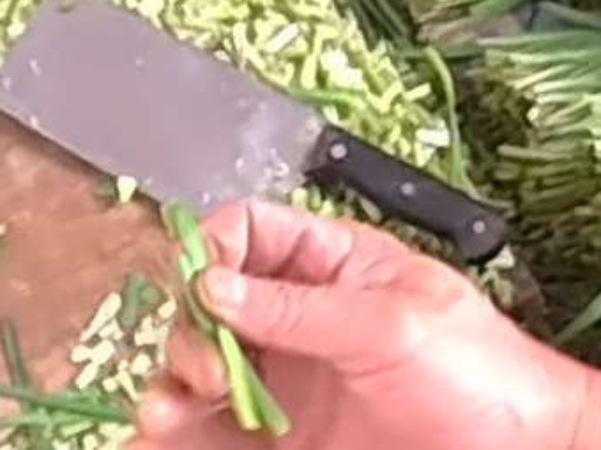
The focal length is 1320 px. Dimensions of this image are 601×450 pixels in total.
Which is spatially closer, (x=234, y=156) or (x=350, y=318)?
(x=350, y=318)

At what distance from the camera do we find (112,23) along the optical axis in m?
0.718

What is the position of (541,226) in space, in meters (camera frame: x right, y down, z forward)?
(0.181, 0.001, 0.996)

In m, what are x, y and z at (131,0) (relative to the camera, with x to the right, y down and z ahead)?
(-0.095, -0.126, 0.735)

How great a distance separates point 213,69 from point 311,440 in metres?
0.316

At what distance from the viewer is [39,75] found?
2.363ft

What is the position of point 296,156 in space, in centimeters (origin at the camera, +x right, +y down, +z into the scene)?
(-0.3, -3.7, 69.8)

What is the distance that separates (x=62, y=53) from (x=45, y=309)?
0.477 feet

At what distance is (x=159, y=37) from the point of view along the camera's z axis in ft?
2.349

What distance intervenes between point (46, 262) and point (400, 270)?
321mm

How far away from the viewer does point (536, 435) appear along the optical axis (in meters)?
0.399

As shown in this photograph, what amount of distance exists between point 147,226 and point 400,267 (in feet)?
1.026

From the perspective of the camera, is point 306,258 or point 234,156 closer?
point 306,258

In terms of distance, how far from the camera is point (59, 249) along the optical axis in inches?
27.36

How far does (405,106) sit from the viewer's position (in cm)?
74.8

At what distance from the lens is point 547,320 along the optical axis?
0.998 meters

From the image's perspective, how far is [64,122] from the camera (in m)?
0.709

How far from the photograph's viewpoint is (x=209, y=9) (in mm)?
732

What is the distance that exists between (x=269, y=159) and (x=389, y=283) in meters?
0.298

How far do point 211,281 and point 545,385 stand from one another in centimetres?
10.8
